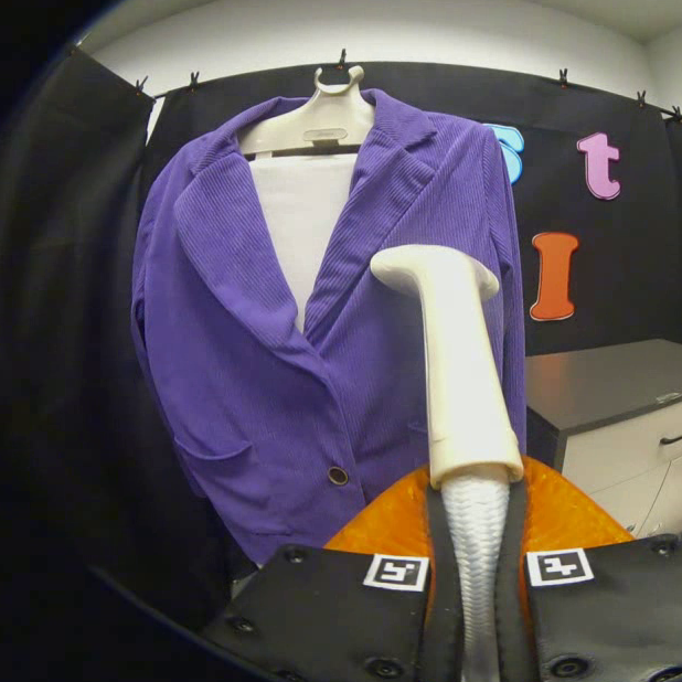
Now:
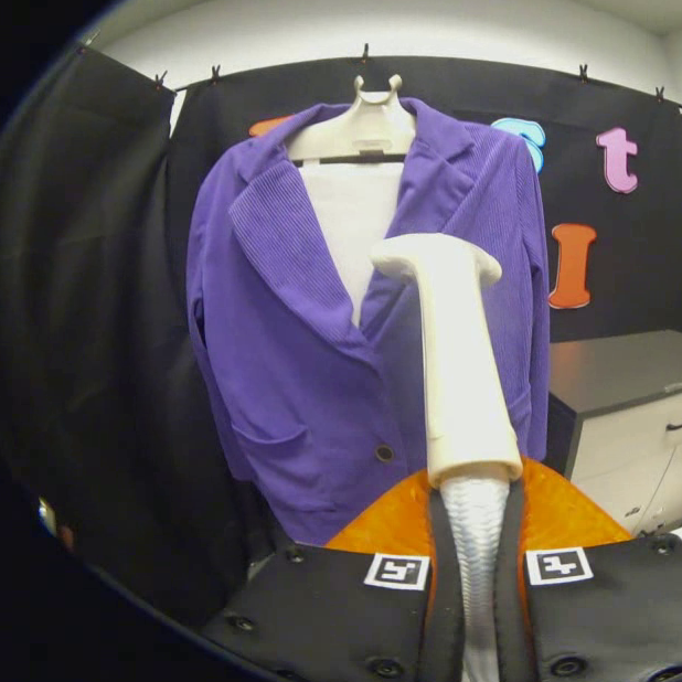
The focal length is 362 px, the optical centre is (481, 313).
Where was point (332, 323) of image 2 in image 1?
[272, 326]
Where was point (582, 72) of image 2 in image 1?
[562, 76]
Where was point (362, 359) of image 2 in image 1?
[305, 367]
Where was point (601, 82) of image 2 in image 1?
[582, 86]
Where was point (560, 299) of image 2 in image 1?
[542, 311]
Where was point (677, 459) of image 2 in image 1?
[672, 473]
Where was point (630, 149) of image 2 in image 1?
[612, 154]
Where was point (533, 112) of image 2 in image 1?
[512, 117]
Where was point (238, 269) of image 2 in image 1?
[180, 268]
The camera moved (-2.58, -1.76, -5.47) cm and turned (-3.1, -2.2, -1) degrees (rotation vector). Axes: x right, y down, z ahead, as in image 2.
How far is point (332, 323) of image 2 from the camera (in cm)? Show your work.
In image 1: (272, 326)
Lens distortion: too large to triangulate
Depth by eye ≈ 35.4 cm
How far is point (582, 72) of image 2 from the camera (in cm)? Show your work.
In image 1: (562, 76)
Lens distortion: too large to triangulate
Depth by eye ≈ 115.4 cm
